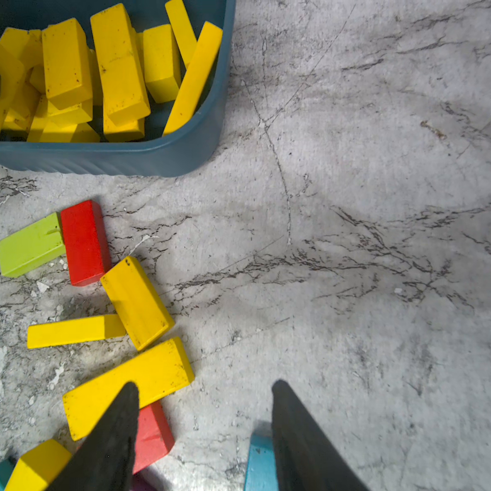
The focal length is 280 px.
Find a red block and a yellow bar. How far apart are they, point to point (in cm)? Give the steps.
Red block: pixel (87, 249), depth ≈ 21.9 cm
Yellow bar: pixel (159, 370), depth ≈ 18.9 cm
Difference across the image ≈ 9.7 cm
Depth difference = 21.9 - 18.9 = 3.0 cm
Straight-line distance = sqrt(difference across the image^2 + depth difference^2) = sqrt(9.7^2 + 3.0^2) = 10.2 cm
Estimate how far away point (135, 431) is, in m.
0.083
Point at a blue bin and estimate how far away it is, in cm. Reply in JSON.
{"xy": [161, 156], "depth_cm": 17.6}
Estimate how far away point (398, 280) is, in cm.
18.4
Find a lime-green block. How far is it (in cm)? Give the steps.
Location: (34, 246)
Edges: (0, 263), (61, 232)
Size in the image = sqrt((61 - 0)^2 + (263 - 232)^2) = 68 px
Physical size ≈ 5.9 cm
Distance from the camera = focal length * physical size / size in the image = 280 * 5.9 / 68 = 24.3 cm
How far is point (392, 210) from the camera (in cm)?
19.3
